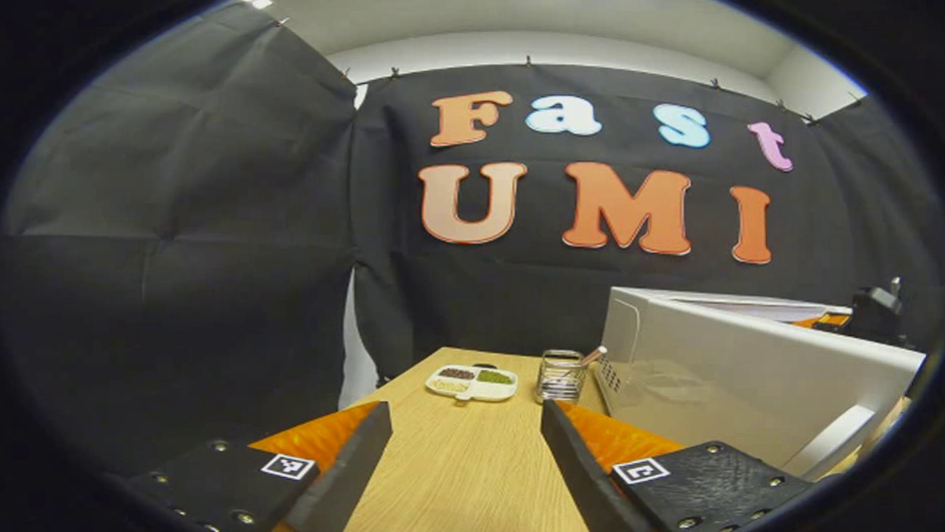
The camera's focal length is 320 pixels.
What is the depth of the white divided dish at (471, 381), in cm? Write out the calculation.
Actual size ≈ 19.0 cm
Edges: (425, 383), (518, 383)
Size in pixels = 518 − 425 = 93 px
Distance = focal length × actual size / size in pixels = 320 × 19.0 / 93 = 65.4 cm
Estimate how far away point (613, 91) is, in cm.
79.2
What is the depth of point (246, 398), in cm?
64.0
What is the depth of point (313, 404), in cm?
87.7
